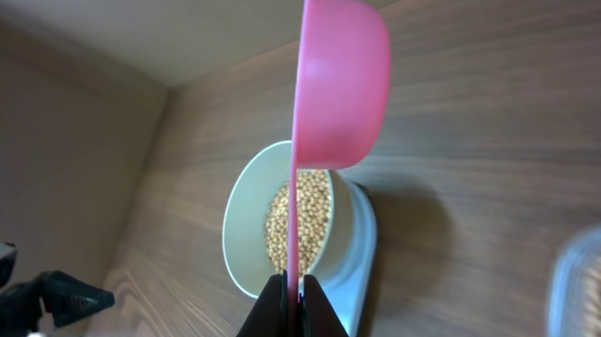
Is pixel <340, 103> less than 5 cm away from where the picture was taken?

No.

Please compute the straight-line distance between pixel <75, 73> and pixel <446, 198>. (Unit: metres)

~0.981 m.

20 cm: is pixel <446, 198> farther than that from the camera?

Yes.

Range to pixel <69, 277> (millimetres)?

~362 mm.

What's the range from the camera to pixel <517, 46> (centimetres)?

~32.0 cm.

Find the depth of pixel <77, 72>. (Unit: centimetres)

~86.9 cm.

